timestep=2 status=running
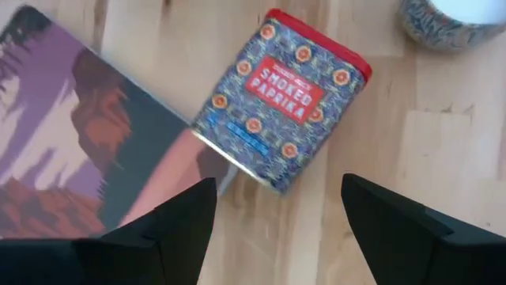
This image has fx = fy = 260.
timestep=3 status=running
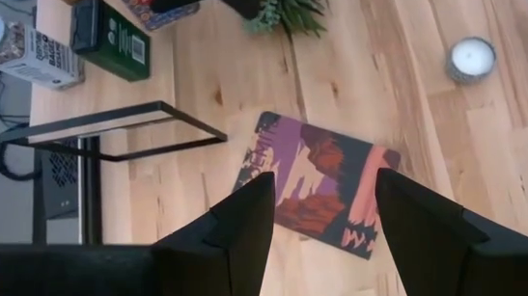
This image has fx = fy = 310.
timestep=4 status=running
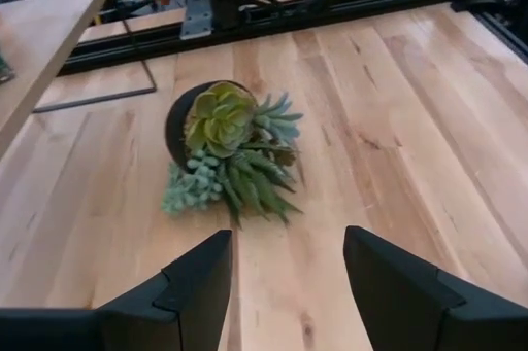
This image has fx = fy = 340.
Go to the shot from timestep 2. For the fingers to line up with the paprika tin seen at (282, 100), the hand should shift 4 mm right.
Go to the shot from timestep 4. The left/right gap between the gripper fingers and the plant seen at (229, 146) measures 40 mm left.
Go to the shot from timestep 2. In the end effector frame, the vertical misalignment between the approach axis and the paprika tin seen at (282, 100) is 31 mm up.
